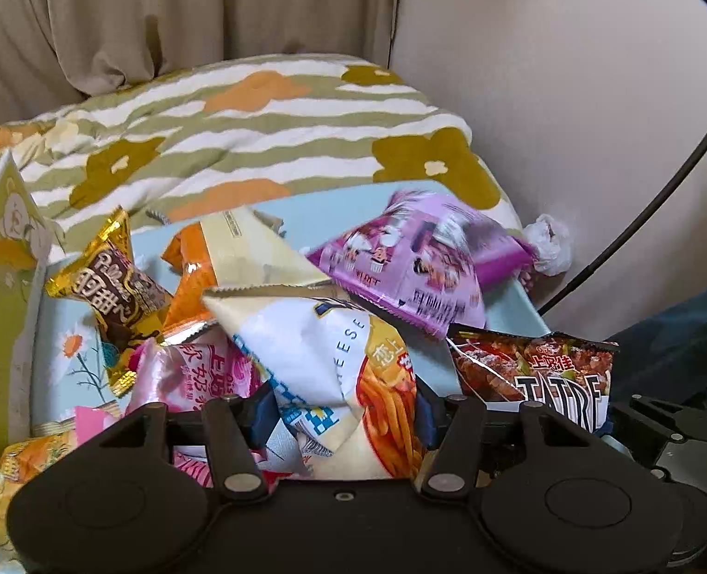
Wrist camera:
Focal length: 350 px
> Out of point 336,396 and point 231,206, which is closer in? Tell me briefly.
Comparing point 336,396 with point 231,206, the nearer to the camera is point 336,396.
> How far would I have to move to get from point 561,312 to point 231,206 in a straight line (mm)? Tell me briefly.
The distance separating point 561,312 and point 231,206 is roughly 816 millimeters.
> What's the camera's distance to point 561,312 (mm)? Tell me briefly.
The z-distance from the camera to point 561,312 is 791 millimeters.
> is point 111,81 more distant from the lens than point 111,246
yes
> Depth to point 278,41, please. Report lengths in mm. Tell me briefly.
In this image, the depth of point 278,41 is roughly 1029 millimeters.
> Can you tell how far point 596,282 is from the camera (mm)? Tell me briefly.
Relative to the camera, point 596,282 sits at a depth of 667 millimeters.
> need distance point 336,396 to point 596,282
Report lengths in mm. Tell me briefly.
Point 336,396 and point 596,282 sit about 798 millimeters from each other.
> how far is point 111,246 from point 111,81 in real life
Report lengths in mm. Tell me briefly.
A string stretched from point 111,81 to point 111,246 would measure 1086 millimeters.
